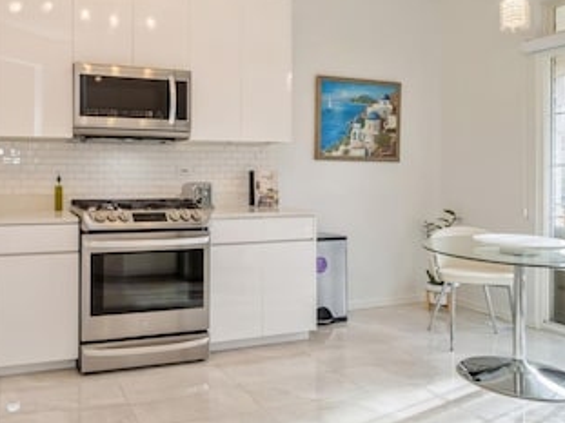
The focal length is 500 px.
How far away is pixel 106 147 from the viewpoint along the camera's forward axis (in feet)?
11.0

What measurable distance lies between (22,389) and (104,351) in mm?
476

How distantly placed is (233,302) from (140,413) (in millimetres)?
1059

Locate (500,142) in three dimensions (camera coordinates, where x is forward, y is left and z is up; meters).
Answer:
(4.47, -1.70, 0.58)

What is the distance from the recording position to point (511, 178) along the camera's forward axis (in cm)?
440

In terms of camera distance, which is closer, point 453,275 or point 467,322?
point 453,275

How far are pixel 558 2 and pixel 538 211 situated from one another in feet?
5.07

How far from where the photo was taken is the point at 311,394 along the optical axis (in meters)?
2.81

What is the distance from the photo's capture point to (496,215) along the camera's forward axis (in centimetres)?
452

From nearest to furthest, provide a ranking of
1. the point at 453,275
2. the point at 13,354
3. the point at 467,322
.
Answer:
the point at 13,354, the point at 453,275, the point at 467,322

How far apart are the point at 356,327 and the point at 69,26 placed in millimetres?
3016

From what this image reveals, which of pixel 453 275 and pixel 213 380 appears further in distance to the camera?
pixel 453 275

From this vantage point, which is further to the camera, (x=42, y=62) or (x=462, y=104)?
(x=462, y=104)

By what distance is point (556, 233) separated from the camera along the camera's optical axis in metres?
4.22

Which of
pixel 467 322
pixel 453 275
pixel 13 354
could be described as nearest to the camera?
pixel 13 354

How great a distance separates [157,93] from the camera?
10.2ft

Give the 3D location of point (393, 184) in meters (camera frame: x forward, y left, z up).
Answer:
(4.75, -0.93, 0.26)

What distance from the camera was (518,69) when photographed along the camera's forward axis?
14.1 feet

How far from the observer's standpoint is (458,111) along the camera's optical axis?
4799mm

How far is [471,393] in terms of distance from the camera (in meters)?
3.00

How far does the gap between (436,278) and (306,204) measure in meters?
1.14

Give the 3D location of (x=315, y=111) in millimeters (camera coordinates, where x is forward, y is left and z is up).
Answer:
(4275, -238, 849)

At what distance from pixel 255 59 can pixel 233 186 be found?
0.99m
